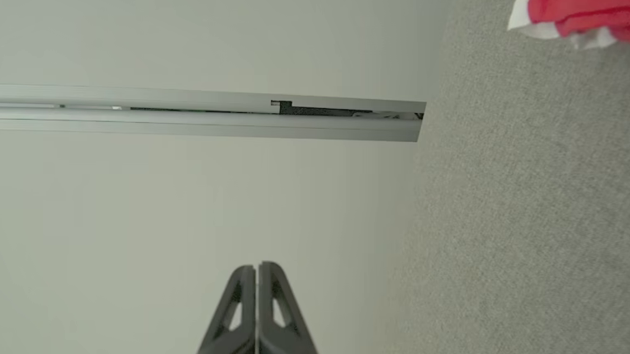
**Question:** What's the camera depth reading for point (487, 328)? Answer in mm. Tell me briefly.
**Answer:** Around 239 millimeters.

**Question:** How much distance separates the camera from point (90, 123)? Answer in mm. Tell me briefly.
**Answer:** 658 millimeters.

**Question:** Is the distance from the camera to point (270, 40) smaller than the distance from the camera to point (146, 315)? (yes/no)
**Answer:** yes

**Question:** I want to know how far point (200, 62) is from the camera. Answer in mm. Tell me briefly.
**Answer:** It's about 651 millimeters away.

**Question:** How far off is point (229, 212) from whoever took this picture? Answer in mm. Tell me briefly.
**Answer:** Point (229, 212) sits about 735 millimeters away.

**Question:** Report the depth value at point (18, 208). Answer in mm. Tell me briefly.
**Answer:** 684 millimeters from the camera.

